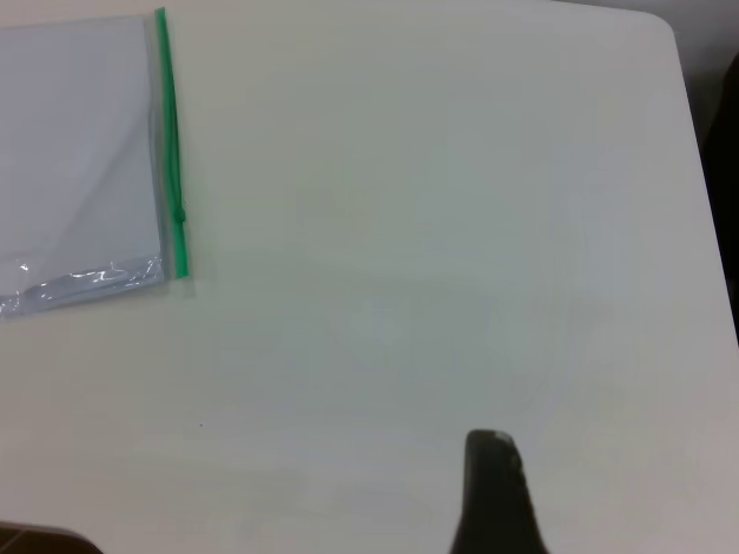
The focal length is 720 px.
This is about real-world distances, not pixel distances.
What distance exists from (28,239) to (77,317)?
0.261 ft

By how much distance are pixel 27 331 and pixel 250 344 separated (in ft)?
0.506

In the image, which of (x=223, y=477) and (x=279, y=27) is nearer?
(x=223, y=477)

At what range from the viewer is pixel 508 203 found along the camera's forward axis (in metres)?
0.585

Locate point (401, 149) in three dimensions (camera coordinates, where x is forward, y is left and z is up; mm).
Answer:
(607, -27, 108)

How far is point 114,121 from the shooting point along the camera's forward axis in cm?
60.2

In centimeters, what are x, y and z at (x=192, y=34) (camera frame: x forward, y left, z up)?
(66.5, 16.2, 22.3)

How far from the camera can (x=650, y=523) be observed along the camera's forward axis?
1.503ft

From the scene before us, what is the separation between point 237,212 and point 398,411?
20.4 centimetres

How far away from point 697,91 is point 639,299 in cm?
36.8

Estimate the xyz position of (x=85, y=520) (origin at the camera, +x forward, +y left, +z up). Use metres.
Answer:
(0.438, 0.173, -0.149)

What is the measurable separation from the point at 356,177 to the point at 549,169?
16.3 centimetres

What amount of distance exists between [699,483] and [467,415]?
0.156 meters

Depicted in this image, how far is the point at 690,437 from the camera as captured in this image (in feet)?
1.610

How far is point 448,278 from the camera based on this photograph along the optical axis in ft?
1.786

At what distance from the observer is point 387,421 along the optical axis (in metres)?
0.482

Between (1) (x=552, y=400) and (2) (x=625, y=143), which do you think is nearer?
(1) (x=552, y=400)

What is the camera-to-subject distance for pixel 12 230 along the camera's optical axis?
543 millimetres

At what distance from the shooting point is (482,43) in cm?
68.3

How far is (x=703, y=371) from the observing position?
517 millimetres
